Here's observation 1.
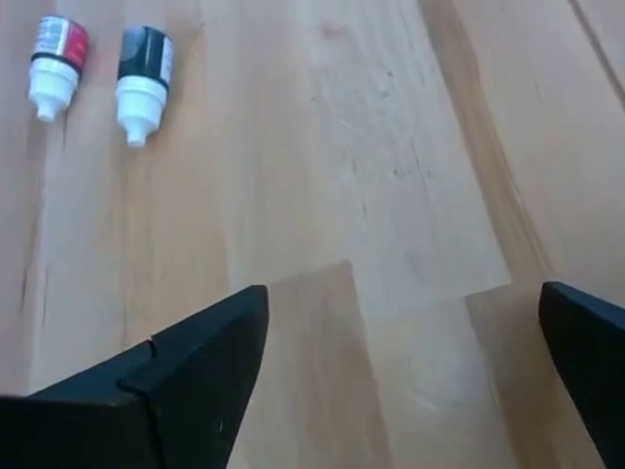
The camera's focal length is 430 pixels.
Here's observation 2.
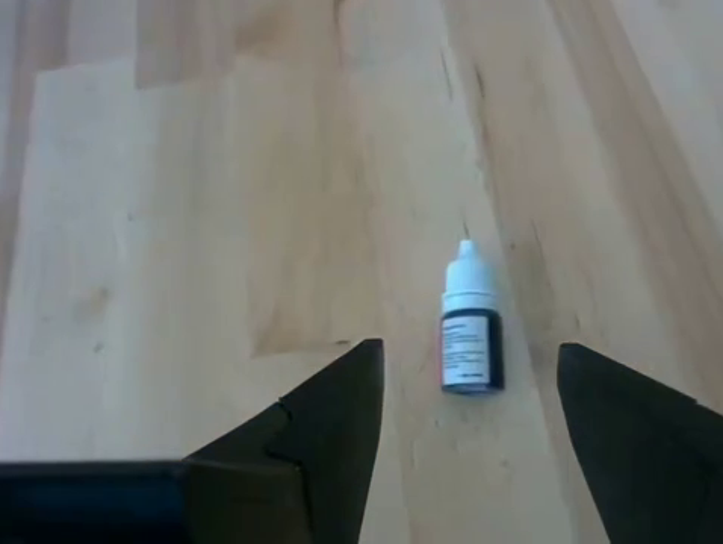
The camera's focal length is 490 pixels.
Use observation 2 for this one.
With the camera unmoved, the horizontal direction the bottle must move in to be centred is left.
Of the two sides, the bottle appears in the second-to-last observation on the left.
